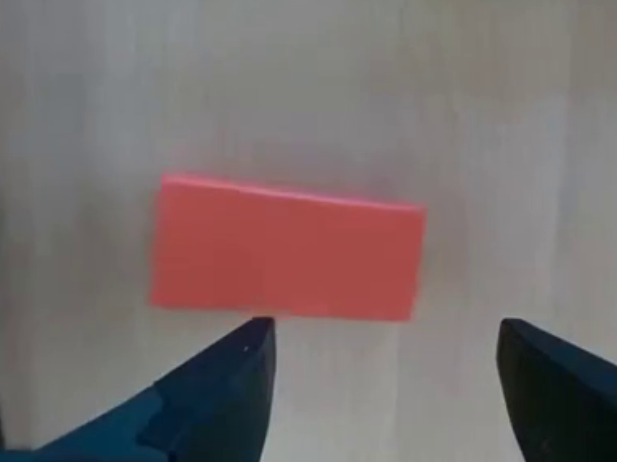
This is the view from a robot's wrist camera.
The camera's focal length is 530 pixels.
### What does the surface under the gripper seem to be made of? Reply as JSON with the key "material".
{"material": "wood"}

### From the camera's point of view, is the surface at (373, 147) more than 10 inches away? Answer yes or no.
No

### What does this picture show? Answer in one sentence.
A red rectangular block lies on a pale, wood-grained surface, with two dark gripper fingers reaching in from the bottom of the view.

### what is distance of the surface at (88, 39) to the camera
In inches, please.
It's 4.6 inches away.

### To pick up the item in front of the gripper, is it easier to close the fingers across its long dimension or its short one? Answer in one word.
Short

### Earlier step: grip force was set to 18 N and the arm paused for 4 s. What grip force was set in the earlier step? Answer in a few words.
18 N

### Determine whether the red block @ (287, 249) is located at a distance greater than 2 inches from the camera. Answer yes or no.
Yes

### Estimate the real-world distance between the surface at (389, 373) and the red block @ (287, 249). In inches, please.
2.1 inches or so.

